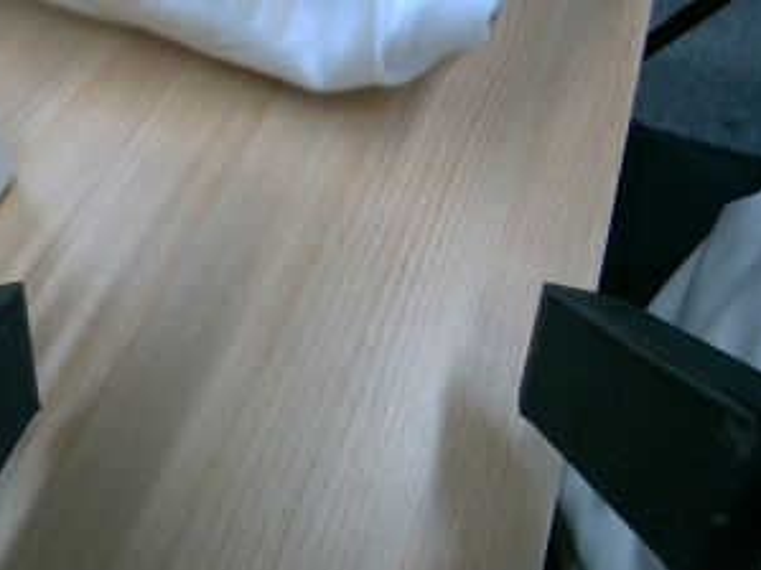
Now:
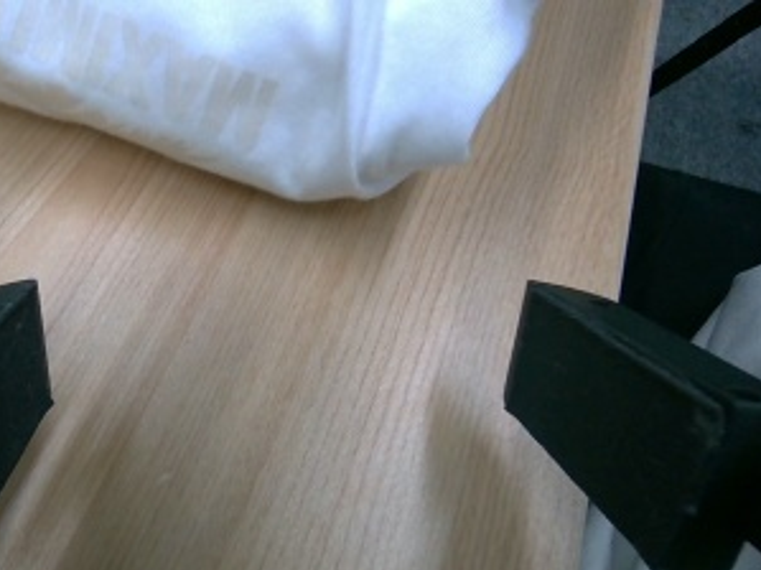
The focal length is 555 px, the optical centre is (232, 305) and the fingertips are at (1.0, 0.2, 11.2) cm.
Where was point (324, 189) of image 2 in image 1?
[349, 75]
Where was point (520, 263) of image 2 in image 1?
[526, 158]
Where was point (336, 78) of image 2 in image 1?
out of view
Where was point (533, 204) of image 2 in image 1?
[539, 109]
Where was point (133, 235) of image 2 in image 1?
[162, 122]
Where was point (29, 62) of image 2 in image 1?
out of view
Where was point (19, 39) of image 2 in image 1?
out of view
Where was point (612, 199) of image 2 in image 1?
[612, 108]
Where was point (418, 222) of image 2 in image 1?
[432, 121]
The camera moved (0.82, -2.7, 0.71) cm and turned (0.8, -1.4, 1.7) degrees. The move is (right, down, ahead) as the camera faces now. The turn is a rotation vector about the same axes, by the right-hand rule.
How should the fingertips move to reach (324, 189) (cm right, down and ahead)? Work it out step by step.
Match in image 1: (349, 75)
Lens distortion: small
Without the rotation = (349, 75) rotated by (-0.8, 1.4, -1.7) degrees = (356, 79)
Shift in y = 79 - 189 = -110 px
Pixels from centre = 79 - 305 = -226 px
Depth = (focal length · move down - pixels from centre · move ahead) / shift = (555 · (-2.7) - (-226) · 0.71) / (-110) = (-1498.5 - (-160.46)) / (-110) = -1338.04 / (-110) = 12.2 cm
Right of the camera = (x - centre x) · depth / focal length = (324 - 232) · 12.2 / 555 = 2.0 cm
Down from the camera = (y - centre y) · depth / focal length = (189 - 305) · 12.2 / 555 = -2.5 cm
From the fingertips = (right, down, depth) - fingertips = (2.0, -2.5, 12.2) - (1.0, 0.2, 11.2) = (1.0, -2.7, 1.0) cm
Between the fingers? no
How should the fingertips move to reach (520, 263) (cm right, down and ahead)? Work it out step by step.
Match in image 1: (526, 158)
Lens distortion: small
Without the rotation = (526, 158) rotated by (-0.8, 1.4, -1.7) degrees = (538, 155)
Shift in y = 155 - 263 = -108 px
Pixels from centre = 155 - 305 = -150 px
Depth = (focal length · move down - pixels from centre · move ahead) / shift = (555 · (-2.7) - (-150) · 0.71) / (-108) = (-1498.5 - (-106.5)) / (-108) = -1392 / (-108) = 12.9 cm
Right of the camera = (x - centre x) · depth / focal length = (520 - 232) · 12.9 / 555 = 6.7 cm
Down from the camera = (y - centre y) · depth / focal length = (263 - 305) · 12.9 / 555 = -1.0 cm
From the fingertips = (right, down, depth) - fingertips = (6.7, -1.0, 12.9) - (1.0, 0.2, 11.2) = (5.7, -1.2, 1.7) cm
Between the fingers? no
